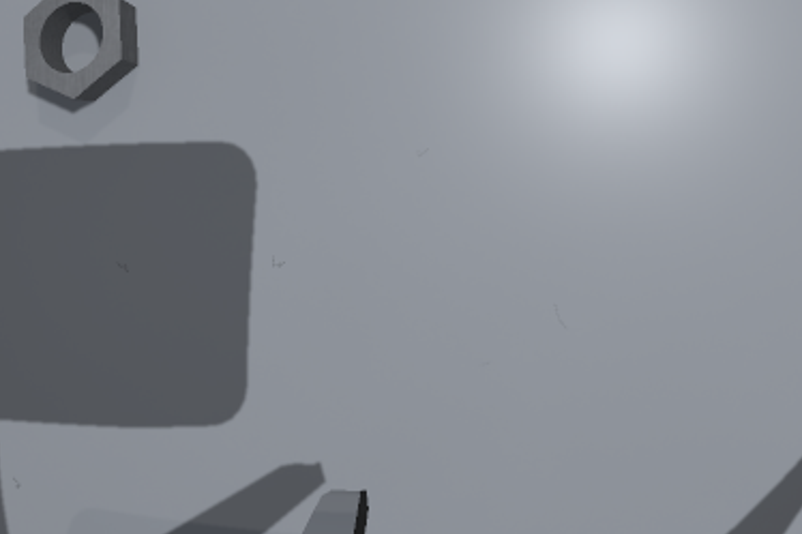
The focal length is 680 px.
Prompt: Determine the axial distance between the fingertips and the nut. Roughly is fine.
Response: About 24mm

Prompt: sideways and vertical correction to aim the gripper at the surface at (43,179)? Roughly is fine.
Response: Left 106mm and up 44mm

Prompt: Give the fingertip-relative position of the surface at (215,500), gripper frame. Roughly is fine.
Response: Left 82mm, down 11mm and forward 9mm

